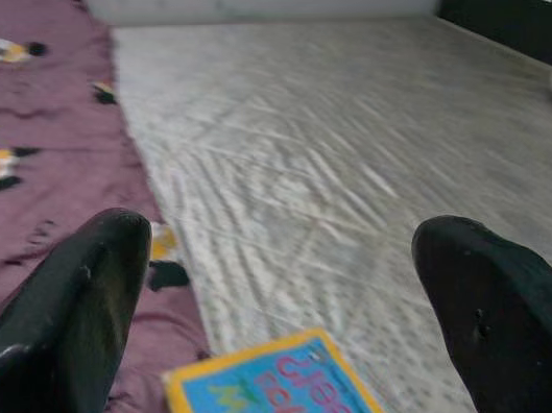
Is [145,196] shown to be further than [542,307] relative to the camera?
Yes

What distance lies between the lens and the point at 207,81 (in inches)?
37.50

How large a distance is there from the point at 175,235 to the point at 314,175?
0.256 meters

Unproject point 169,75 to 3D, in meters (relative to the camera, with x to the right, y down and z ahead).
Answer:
(-0.246, -0.301, 0.965)

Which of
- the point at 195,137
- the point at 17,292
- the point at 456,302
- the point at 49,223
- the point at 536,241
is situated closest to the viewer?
the point at 17,292

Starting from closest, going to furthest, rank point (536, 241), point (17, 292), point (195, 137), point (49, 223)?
point (17, 292) → point (49, 223) → point (536, 241) → point (195, 137)

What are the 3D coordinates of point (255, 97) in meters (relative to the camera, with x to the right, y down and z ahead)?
(-0.046, -0.234, 0.911)

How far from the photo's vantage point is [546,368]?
0.062 meters

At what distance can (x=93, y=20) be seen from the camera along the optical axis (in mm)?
1042

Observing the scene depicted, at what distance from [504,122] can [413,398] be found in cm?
73.7

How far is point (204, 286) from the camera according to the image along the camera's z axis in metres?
0.497

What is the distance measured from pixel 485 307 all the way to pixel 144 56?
109.8 cm

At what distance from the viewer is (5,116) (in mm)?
709

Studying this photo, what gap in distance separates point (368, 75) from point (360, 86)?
8.4 cm

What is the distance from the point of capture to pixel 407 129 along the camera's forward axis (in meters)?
0.864

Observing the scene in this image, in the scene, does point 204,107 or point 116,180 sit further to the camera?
point 204,107

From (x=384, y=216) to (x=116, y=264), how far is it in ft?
1.909

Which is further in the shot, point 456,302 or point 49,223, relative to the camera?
point 49,223

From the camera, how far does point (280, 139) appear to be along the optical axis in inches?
30.72

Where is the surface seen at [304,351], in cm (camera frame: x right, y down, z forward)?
(2.8, 14.7, 42.9)

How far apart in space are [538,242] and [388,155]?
0.272m

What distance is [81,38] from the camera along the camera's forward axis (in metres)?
0.973

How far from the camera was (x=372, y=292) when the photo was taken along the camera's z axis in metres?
0.513
